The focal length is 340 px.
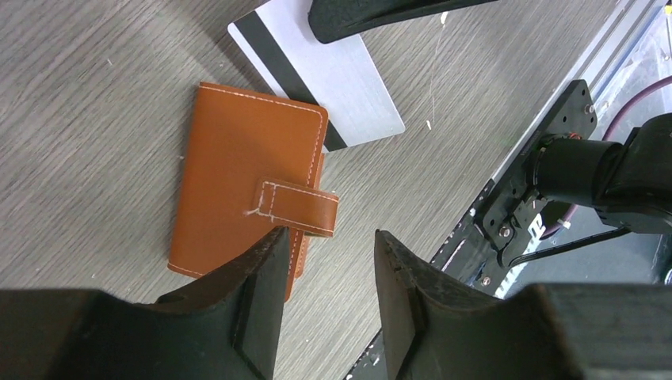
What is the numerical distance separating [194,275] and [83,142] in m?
0.085

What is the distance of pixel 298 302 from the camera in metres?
0.249

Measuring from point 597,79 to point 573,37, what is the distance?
73 mm

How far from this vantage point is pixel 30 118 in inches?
6.07

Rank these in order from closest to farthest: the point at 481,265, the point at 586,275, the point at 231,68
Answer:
the point at 231,68 → the point at 481,265 → the point at 586,275

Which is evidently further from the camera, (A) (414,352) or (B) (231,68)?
(B) (231,68)

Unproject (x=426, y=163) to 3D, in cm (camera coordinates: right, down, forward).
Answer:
(7.5, -2.4, 28.2)

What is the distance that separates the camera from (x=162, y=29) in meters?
0.172

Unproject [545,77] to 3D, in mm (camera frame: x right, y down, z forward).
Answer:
(210, -114, 339)

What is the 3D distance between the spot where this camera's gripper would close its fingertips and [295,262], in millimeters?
41

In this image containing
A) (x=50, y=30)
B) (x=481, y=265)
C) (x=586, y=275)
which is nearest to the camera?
(x=50, y=30)

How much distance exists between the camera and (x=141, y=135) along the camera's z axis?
0.177m

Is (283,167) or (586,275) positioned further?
(586,275)

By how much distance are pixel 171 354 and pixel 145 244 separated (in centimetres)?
15.8

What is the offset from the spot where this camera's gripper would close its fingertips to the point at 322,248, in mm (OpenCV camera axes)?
(-7, 23, 100)

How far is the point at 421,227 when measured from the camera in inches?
11.66

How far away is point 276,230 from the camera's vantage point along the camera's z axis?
0.138m

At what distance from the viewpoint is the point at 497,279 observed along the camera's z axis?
1.188ft

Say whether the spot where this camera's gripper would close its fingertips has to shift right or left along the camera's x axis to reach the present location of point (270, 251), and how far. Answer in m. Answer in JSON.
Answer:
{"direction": "left", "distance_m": 0.019}

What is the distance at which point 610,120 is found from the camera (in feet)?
1.371

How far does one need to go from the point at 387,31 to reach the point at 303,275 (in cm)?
18.2

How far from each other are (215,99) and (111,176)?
0.068 m

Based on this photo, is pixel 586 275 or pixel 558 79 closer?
pixel 558 79

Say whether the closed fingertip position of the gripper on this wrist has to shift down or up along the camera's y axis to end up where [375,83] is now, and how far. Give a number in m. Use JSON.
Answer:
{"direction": "up", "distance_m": 0.069}

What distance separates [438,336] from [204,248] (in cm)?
14.5

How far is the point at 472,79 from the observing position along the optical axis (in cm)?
28.9

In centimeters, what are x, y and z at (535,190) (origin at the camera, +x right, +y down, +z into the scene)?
(20.1, -0.2, 34.2)
